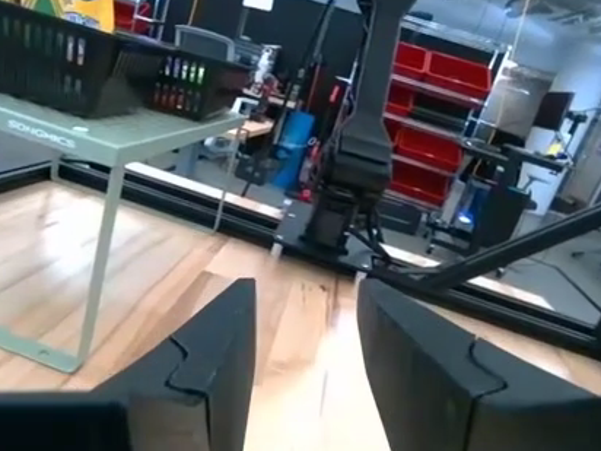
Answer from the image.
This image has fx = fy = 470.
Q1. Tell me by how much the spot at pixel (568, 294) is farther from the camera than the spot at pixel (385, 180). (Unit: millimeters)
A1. 2783 mm

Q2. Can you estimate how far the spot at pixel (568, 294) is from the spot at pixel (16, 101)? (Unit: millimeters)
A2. 3697 mm

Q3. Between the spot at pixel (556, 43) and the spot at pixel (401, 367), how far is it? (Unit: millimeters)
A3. 5003 mm

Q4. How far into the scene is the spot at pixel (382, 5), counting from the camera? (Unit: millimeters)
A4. 585 mm

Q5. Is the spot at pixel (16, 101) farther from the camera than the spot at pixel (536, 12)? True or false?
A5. false

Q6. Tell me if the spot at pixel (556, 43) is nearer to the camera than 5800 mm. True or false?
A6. true

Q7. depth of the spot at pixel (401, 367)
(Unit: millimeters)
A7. 81 mm

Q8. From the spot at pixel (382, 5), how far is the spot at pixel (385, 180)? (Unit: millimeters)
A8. 219 mm

